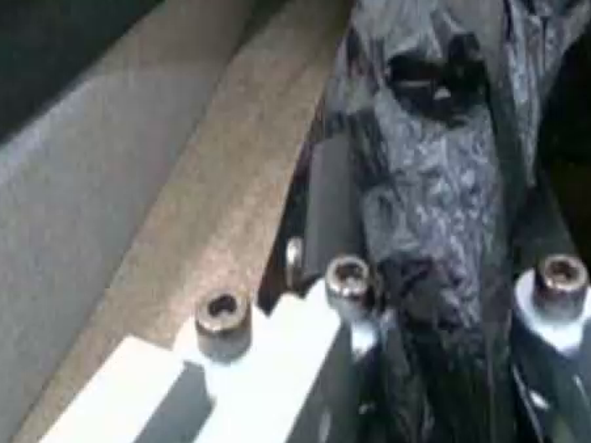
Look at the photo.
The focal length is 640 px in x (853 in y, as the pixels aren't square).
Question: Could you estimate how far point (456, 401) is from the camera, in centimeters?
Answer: 9.3 centimeters.

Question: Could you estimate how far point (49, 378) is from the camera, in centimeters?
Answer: 57.7 centimeters.

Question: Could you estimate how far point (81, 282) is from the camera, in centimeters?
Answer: 60.0 centimeters.

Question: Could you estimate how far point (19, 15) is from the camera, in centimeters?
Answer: 45.7 centimeters.

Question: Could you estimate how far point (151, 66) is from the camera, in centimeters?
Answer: 67.0 centimeters.

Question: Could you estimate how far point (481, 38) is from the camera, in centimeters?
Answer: 10.1 centimeters.

